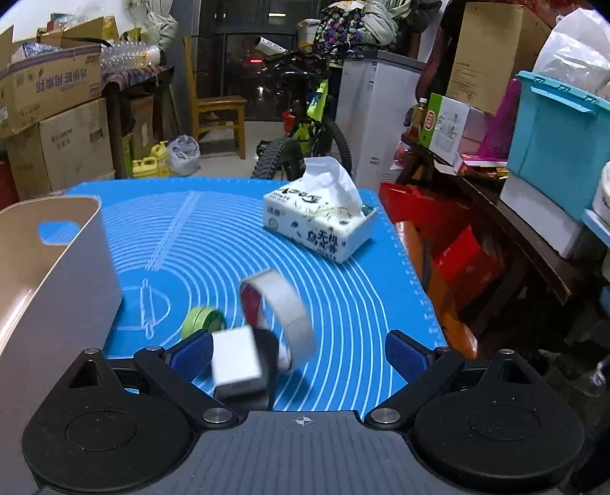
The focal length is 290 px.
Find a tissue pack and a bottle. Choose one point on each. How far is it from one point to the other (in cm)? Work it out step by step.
Tissue pack: pixel (301, 215), depth ≈ 35.6 cm
Bottle: pixel (418, 115), depth ≈ 97.4 cm
Difference across the image ≈ 72.9 cm
Depth difference = 97.4 − 35.6 = 61.8 cm
Total distance = √(difference across the image² + depth difference²) = √(72.9² + 61.8²) = 95.6 cm
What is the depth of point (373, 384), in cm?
23.6
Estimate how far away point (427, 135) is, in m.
0.89
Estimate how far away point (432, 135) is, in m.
0.86
